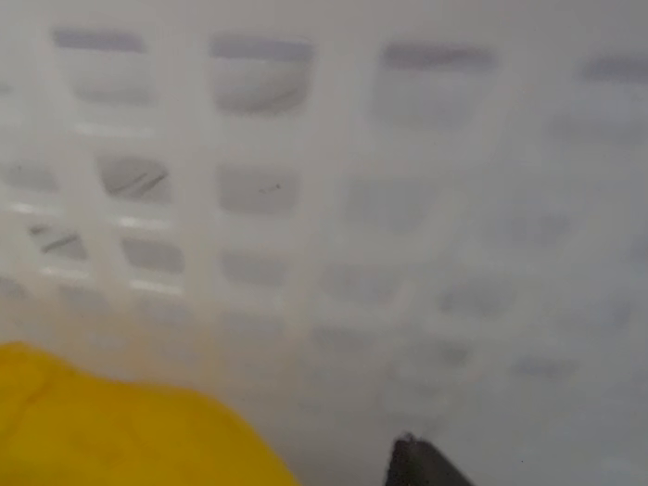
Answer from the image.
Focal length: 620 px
Give me the range from the camera to the point at (45,458). A rough figure will do.
approx. 3 in
Which would the camera see as farther away: the point at (445,454) or the point at (496,117)?
the point at (445,454)
I'd like the distance from the camera to the point at (285,110). A rough figure will do.
approx. 2 in
depth of the point at (527,93)
A rough figure will do.
approx. 2 in
What is the direct line distance between the point at (445,454) and the point at (285,110)? A rough figure will do.
approx. 3 in
